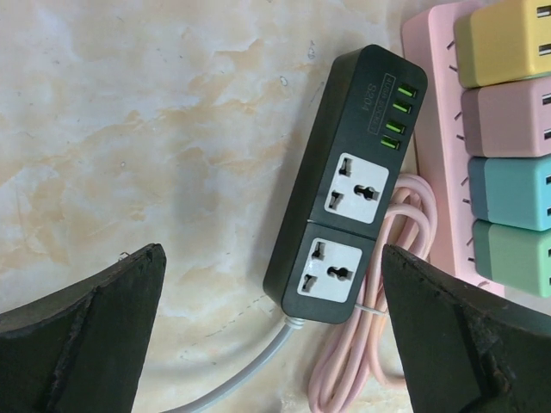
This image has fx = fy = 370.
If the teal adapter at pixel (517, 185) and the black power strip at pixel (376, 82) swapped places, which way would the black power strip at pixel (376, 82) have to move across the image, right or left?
Right
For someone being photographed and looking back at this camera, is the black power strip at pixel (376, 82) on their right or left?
Left
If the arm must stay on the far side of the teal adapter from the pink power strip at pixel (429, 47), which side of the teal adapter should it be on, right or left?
Right
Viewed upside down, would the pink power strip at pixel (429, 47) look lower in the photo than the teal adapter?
Yes
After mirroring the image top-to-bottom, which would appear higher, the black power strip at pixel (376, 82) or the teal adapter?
The teal adapter
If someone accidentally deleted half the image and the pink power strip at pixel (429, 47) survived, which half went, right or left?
Left
